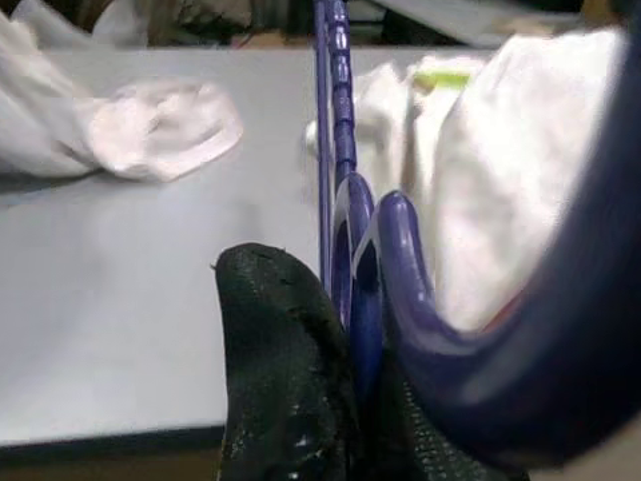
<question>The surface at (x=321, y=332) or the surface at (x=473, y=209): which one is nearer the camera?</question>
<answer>Closer: the surface at (x=321, y=332)</answer>
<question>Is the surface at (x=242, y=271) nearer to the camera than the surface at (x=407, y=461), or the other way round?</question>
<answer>It's the surface at (x=407, y=461).</answer>
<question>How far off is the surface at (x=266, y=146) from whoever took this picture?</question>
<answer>Estimated at 19.4 in.</answer>
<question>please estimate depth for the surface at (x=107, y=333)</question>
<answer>Maybe 10.5 in.</answer>
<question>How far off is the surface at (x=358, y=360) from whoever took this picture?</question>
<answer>3.0 in or so.</answer>
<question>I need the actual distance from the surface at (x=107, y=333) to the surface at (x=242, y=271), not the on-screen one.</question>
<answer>They're about 8.4 in apart.</answer>
